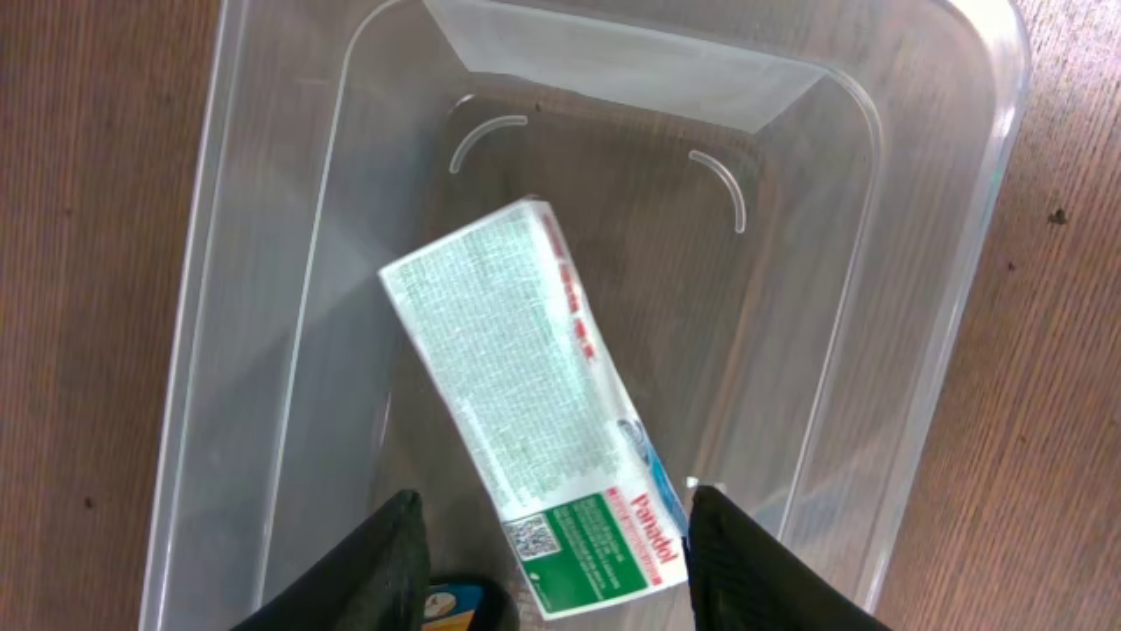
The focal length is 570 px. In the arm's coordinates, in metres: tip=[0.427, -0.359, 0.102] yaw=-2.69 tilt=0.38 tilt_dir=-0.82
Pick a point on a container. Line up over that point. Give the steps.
Container: pixel (761, 142)
Where the gripper would land: (588, 410)
Offset right in the image ~ 0.053 m
Offset up in the image ~ 0.082 m
Image right, in the arm's axes = (cos(yaw), sin(yaw)) = (cos(-2.69), sin(-2.69)) = (-0.900, -0.436)
Image up, in the arm's axes = (-sin(yaw), cos(yaw)) = (0.436, -0.900)
Move = offset right * image right + offset up * image up = 0.053 * (-0.900, -0.436) + 0.082 * (0.436, -0.900) = (-0.012, -0.097) m
Goal = tip + move = (0.427, -0.359) + (-0.012, -0.097) = (0.415, -0.456) m
Length of the move = sqrt((-0.012)**2 + (-0.097)**2) = 0.098 m
Lined up before the move (within 0.02 m)? 0.098 >= 0.02, so no
